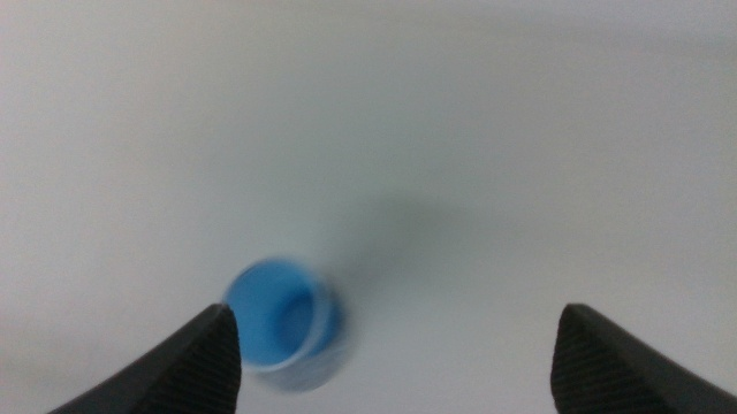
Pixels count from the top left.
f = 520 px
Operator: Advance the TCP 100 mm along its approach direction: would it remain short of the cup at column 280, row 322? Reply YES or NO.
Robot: YES
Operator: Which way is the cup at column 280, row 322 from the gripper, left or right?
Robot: Left, judging by the image.
